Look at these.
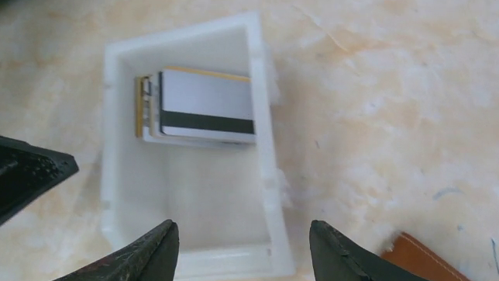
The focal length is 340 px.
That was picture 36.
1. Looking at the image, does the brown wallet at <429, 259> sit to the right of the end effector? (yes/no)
yes
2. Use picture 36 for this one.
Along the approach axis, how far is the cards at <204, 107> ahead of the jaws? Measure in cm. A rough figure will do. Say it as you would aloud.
thirteen centimetres
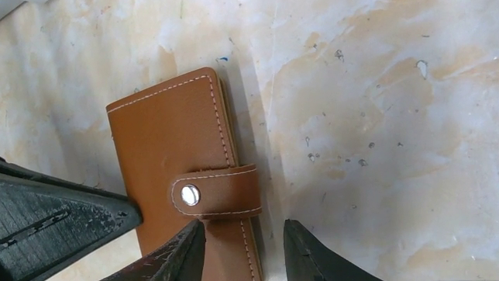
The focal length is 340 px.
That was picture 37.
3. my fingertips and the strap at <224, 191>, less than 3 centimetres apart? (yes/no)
yes
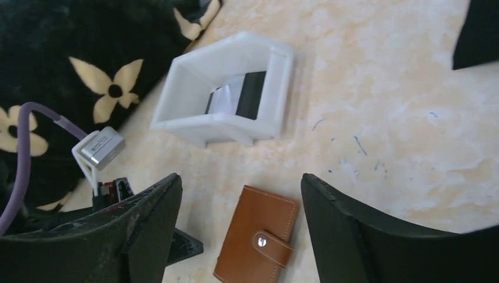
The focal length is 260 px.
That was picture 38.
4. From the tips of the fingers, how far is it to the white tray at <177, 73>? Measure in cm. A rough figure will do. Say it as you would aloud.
twenty-eight centimetres
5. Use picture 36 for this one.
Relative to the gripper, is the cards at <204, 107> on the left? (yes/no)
yes
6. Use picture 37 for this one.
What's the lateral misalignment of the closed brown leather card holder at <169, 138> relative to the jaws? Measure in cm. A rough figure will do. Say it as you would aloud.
left four centimetres
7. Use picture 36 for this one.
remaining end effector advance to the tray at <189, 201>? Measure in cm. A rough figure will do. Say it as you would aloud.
ten centimetres
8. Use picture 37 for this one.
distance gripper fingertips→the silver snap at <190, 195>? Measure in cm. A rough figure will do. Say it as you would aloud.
three centimetres
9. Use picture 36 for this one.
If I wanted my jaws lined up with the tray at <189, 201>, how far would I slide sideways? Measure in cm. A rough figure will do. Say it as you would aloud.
left five centimetres
